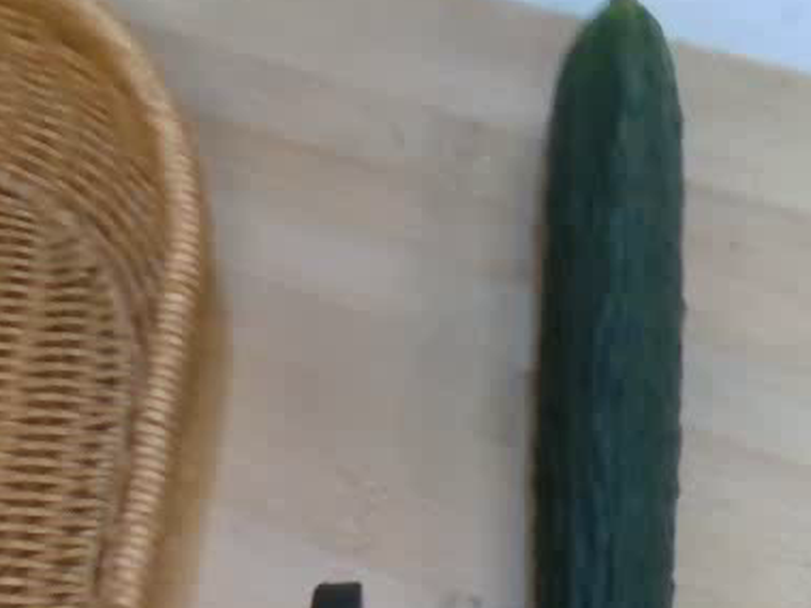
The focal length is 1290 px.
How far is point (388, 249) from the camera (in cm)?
39.6
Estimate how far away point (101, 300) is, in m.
0.40
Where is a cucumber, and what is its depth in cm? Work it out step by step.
Position in the image: (606, 437)
Endpoints: (537, 412), (678, 416)
Span in the image = sqrt((678 - 537)^2 + (416 - 412)^2) = 141 px
Physical span ≈ 3.6 cm
Distance from the camera = focal length * physical span / span in the image = 1290 * 3.6 / 141 = 32.9 cm
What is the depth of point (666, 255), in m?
0.35
